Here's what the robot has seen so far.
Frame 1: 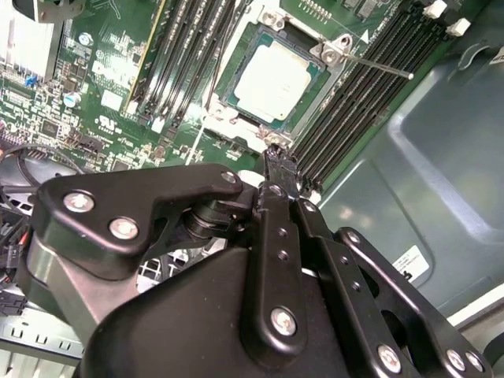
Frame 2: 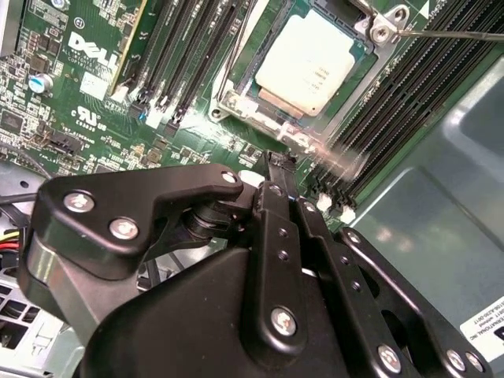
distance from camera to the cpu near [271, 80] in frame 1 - 21.0 centimeters.
